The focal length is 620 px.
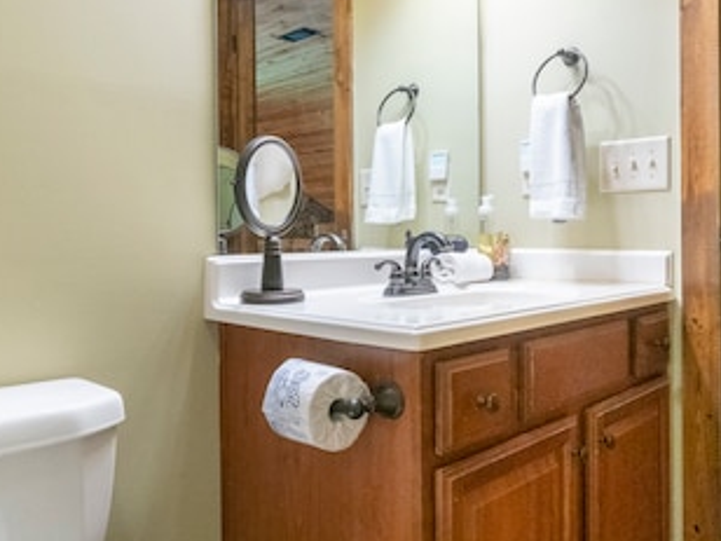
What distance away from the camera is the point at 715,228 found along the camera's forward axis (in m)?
1.39

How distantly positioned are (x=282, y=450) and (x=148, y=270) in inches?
16.7

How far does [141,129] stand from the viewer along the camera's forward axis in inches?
47.1

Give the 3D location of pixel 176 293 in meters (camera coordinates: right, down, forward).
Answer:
(-0.36, 0.04, 1.25)

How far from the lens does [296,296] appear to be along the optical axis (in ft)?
4.23

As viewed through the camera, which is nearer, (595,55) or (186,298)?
(186,298)

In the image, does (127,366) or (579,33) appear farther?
(579,33)

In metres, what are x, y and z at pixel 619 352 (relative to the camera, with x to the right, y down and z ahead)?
(0.57, 0.18, 1.33)

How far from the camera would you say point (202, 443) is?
4.25 ft

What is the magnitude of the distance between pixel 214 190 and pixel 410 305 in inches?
18.5

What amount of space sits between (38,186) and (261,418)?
57 centimetres

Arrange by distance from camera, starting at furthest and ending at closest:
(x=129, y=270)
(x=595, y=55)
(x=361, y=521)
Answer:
(x=595, y=55)
(x=129, y=270)
(x=361, y=521)

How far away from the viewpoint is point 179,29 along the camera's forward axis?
1.23m

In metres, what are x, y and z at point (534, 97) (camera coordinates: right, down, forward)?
(0.50, -0.50, 1.72)

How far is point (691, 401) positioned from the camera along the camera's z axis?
1459mm

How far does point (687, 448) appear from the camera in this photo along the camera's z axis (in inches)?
58.0

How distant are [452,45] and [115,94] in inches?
42.7

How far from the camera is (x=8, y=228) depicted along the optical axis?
1.06m

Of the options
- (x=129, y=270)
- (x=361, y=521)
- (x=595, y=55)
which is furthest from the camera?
(x=595, y=55)

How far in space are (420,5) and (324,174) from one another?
2.10 ft

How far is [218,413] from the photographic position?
1311 millimetres

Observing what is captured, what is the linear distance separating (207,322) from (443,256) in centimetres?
59

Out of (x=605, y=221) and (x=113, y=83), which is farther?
(x=605, y=221)
